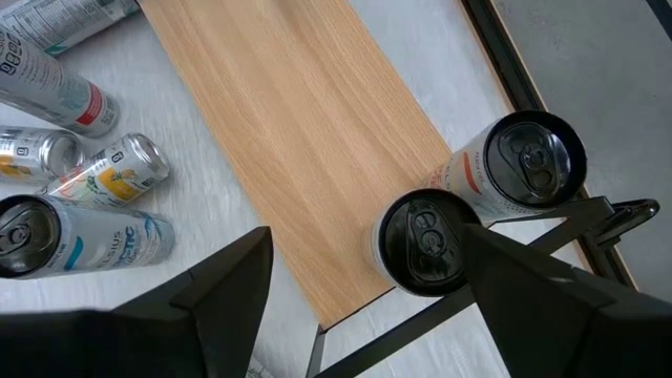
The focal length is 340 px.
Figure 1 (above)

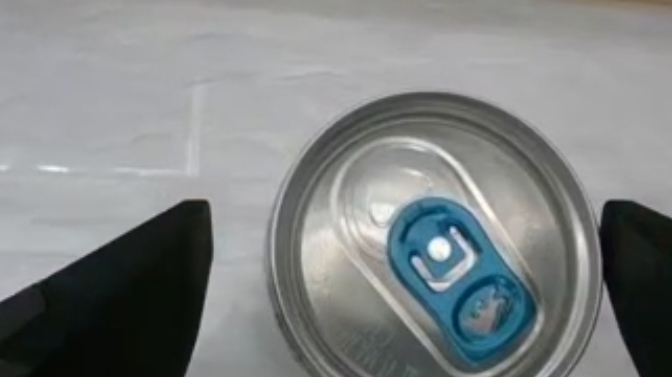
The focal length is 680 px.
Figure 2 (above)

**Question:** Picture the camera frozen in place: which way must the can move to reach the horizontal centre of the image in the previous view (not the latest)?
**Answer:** left

